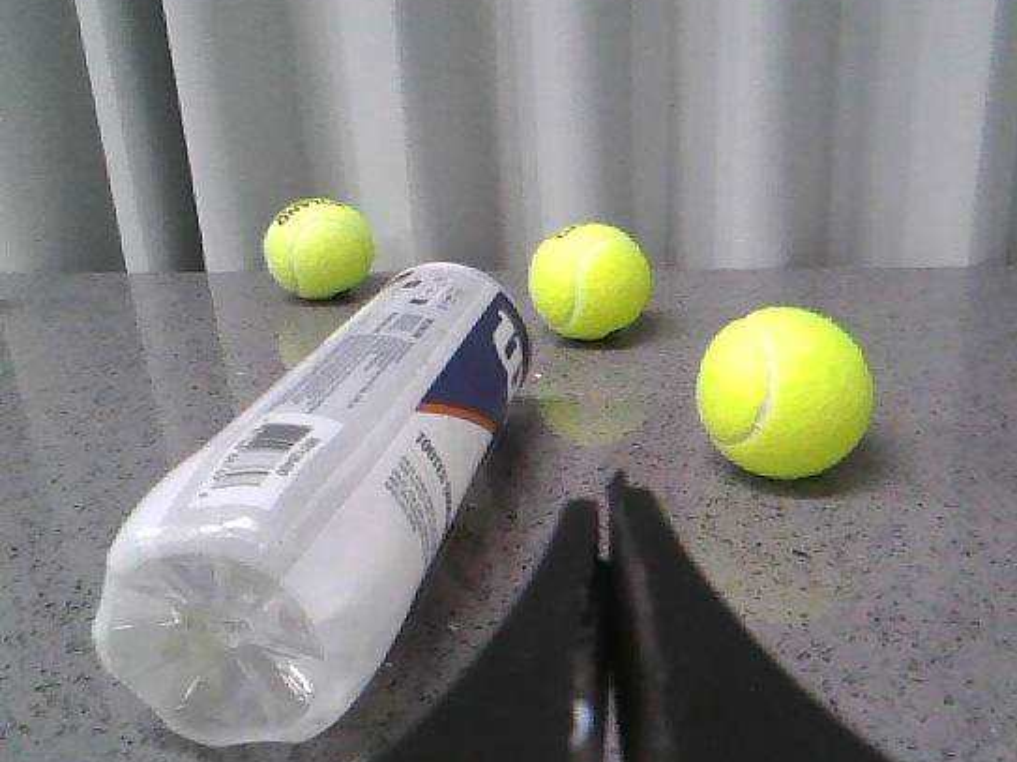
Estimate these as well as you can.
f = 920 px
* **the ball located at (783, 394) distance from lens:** 0.333 m.
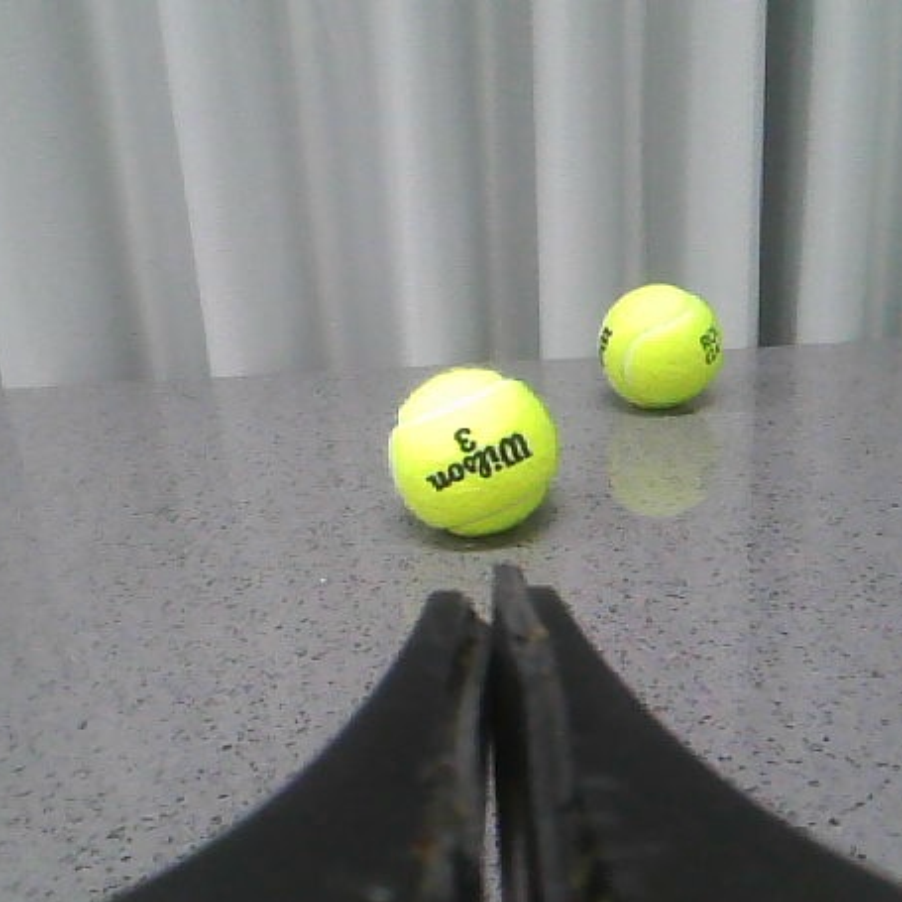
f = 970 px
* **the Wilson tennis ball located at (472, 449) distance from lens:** 0.365 m.
